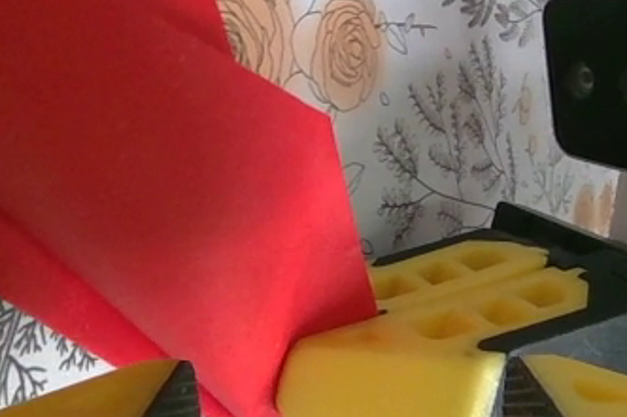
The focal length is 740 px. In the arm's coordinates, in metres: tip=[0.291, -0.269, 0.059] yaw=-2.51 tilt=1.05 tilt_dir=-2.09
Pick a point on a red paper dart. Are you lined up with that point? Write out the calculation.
Red paper dart: pixel (165, 176)
Spot straight below the gripper: (147, 334)
Error right in the picture ≈ 0.000 m
Error up in the picture ≈ 0.025 m
Picture right, in the arm's axes = (cos(yaw), sin(yaw)) = (cos(-2.51), sin(-2.51)) = (-0.807, -0.590)
Picture up, in the arm's axes = (-sin(yaw), cos(yaw)) = (0.590, -0.807)
Move = error right × picture right + error up × picture up = 0.000 × (-0.807, -0.590) + 0.025 × (0.590, -0.807) = (0.015, -0.020) m
Goal = tip + move = (0.291, -0.269) + (0.015, -0.020) = (0.306, -0.289) m
Distance to move = √(0.015² + (-0.020)²) = 0.025 m
Lined up (within 0.02 m)? 0.025 ≥ 0.02, so no
